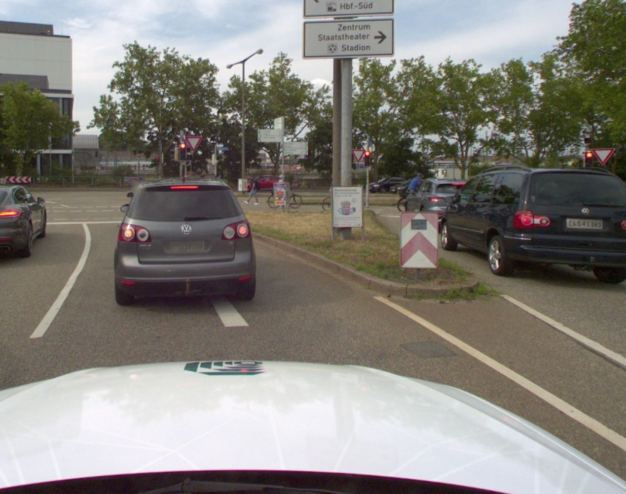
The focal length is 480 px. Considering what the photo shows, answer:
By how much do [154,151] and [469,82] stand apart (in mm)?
39863

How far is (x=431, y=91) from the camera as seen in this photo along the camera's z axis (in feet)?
163

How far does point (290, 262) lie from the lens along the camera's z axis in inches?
344

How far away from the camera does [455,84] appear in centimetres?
5803

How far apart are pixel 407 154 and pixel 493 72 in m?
15.0

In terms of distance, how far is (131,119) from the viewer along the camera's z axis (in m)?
39.7

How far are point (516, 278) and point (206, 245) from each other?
502 centimetres

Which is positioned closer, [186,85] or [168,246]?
[168,246]

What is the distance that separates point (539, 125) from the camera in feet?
204

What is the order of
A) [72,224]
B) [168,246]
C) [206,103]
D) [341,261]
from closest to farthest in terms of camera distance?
1. [168,246]
2. [341,261]
3. [72,224]
4. [206,103]

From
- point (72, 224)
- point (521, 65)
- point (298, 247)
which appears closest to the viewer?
point (298, 247)

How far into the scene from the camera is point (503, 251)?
8.17m

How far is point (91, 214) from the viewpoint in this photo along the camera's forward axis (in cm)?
1800

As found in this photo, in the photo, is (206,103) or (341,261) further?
(206,103)

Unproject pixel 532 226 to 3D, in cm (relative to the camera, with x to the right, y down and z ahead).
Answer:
(299, -34, 756)

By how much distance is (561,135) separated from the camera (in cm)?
6240

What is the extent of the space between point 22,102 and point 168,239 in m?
37.1

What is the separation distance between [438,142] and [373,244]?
5464 centimetres

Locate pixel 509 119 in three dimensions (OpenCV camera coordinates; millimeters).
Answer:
(24916, -16815, 67514)

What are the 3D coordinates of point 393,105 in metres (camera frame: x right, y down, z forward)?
(7.88, -14.50, 50.57)

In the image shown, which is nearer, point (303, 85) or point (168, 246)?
point (168, 246)

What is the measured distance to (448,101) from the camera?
57.0 meters

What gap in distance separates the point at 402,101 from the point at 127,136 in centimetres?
2830
